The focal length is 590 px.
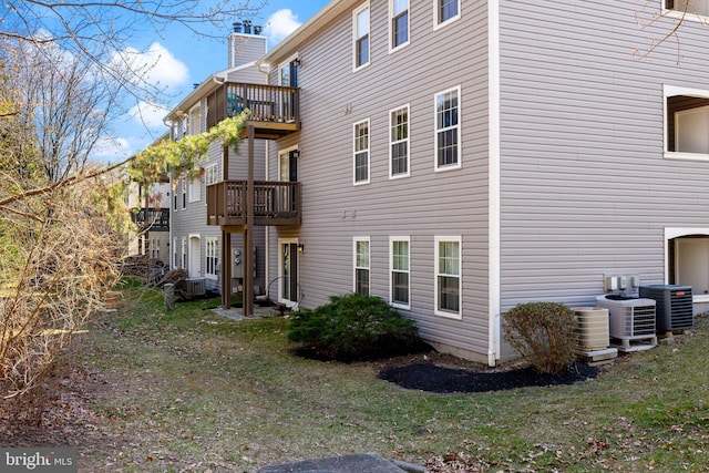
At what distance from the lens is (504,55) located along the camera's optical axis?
10.1 m

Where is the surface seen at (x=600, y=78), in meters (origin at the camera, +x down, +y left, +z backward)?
(-3.00, -4.67, -11.17)

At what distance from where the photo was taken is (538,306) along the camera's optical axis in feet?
30.1

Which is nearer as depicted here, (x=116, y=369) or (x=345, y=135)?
(x=116, y=369)

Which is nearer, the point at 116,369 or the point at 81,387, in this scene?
the point at 81,387

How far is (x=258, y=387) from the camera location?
30.8ft

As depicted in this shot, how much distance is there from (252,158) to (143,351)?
6673 millimetres

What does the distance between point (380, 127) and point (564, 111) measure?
13.8 ft

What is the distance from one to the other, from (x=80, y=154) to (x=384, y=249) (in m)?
11.8

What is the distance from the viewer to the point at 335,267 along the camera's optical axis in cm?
1548

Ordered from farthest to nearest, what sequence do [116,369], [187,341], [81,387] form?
1. [187,341]
2. [116,369]
3. [81,387]

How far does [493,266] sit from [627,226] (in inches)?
131

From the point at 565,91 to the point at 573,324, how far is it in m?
4.41

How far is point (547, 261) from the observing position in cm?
1057

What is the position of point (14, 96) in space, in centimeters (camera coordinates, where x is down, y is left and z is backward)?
(-207, 503, -874)

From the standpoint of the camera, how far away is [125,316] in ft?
58.2

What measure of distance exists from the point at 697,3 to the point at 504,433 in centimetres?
1093

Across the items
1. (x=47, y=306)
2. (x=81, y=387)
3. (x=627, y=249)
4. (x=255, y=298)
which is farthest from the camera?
(x=255, y=298)

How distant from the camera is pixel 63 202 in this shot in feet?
20.6

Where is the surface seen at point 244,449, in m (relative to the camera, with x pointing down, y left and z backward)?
(2.18, 1.13, -6.06)

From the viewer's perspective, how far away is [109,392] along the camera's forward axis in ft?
25.7

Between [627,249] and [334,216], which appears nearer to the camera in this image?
[627,249]

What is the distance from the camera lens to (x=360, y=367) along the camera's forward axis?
35.3 ft
